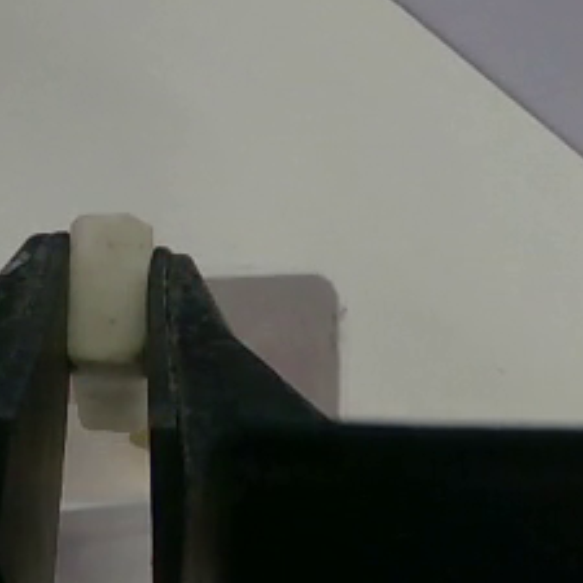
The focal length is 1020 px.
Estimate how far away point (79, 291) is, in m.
0.128
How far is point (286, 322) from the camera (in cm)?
24.3
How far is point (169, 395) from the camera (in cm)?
9.1
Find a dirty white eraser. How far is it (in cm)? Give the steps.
Location: (112, 247)
Opposite edges: (107, 363), (112, 215)
Size in pixels = sqrt((112 - 107)^2 + (363 - 215)^2) = 148 px
Real size ≈ 2.0 cm
Distance from the camera = focal length * real size / size in pixels = 1020 * 2.0 / 148 = 13.8 cm
